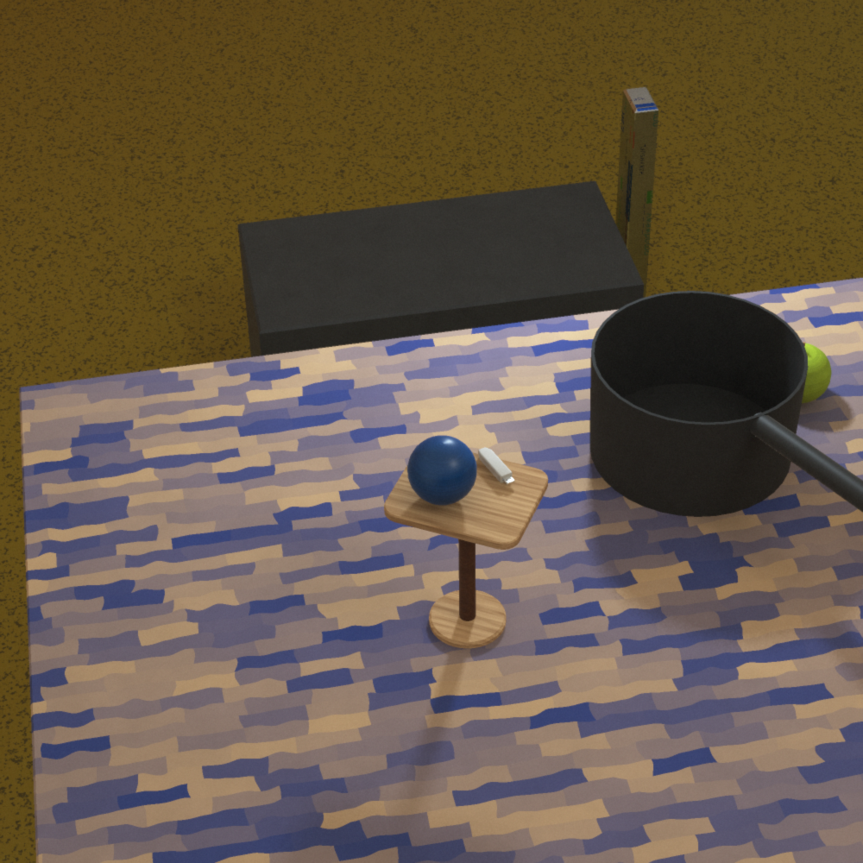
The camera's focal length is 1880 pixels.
Prompt: In this picture, how far from the camera is the pot at <706, 382>, in m? Roughly is fine. Tell me briefly.
Response: 1.9 metres from the camera.

Prompt: Is the camera more than 0.6 metres away from the ball at <442, 469>? True or false?
Response: True

Prompt: Judging from the image, how far is point <771, 279> from the plug at <495, 466>, in m? Roughly is fine. Tell me briefly.
Response: About 2.2 metres apart.

Prompt: Which sits further from the lens, point <135, 651> or point <771, 279>? Tell me briefly.
Response: That's point <771, 279>.

Prompt: What distance is the plug at <495, 466> from the camera at, in m? Roughly is fine. Tell me briefly.
Response: 1.6 metres.

